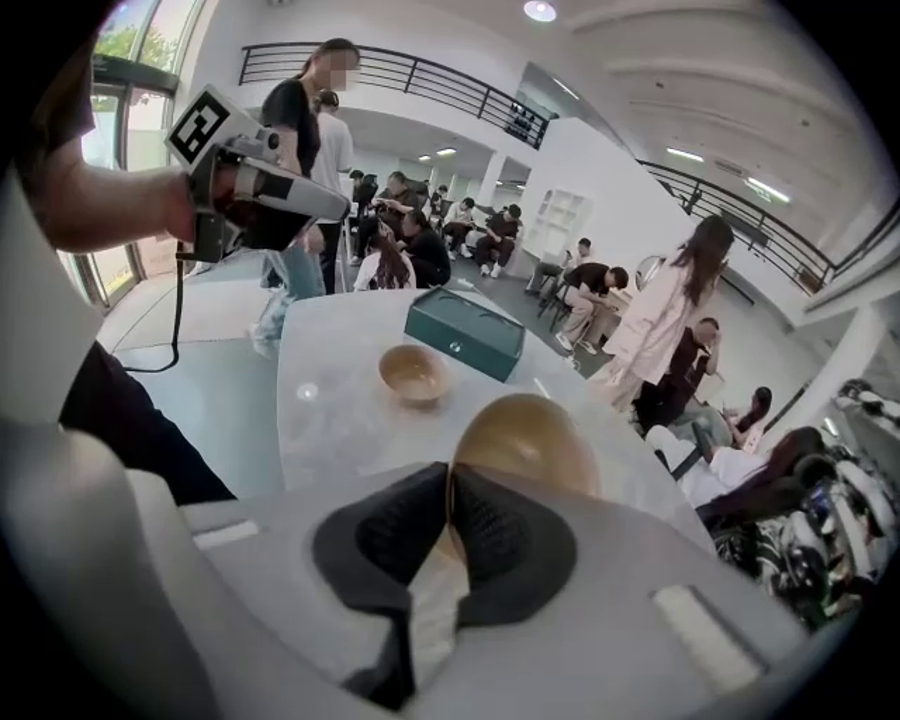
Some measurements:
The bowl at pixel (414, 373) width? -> 11.8 cm
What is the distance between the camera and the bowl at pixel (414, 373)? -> 38.2 cm
